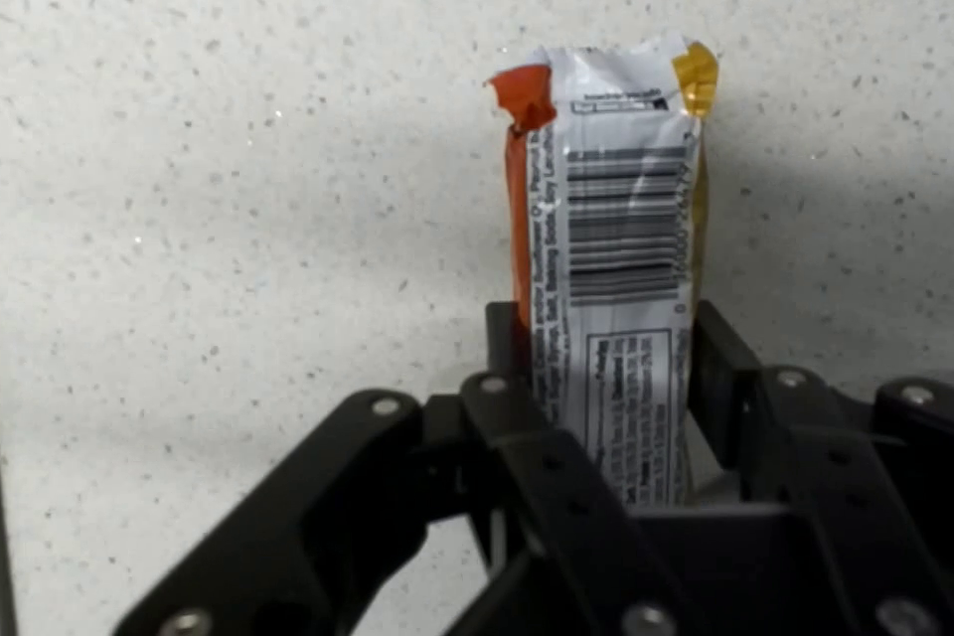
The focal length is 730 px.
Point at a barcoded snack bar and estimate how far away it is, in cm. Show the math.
Location: (605, 105)
Edges: (515, 286), (699, 268)
Size in the image = sqrt((699 - 515)^2 + (286 - 268)^2) = 185 px
Real size: about 3.8 cm
Distance = focal length * real size / size in the image = 730 * 3.8 / 185 = 15.0 cm
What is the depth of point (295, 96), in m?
0.201
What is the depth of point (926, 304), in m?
0.213
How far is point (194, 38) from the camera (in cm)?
19.7
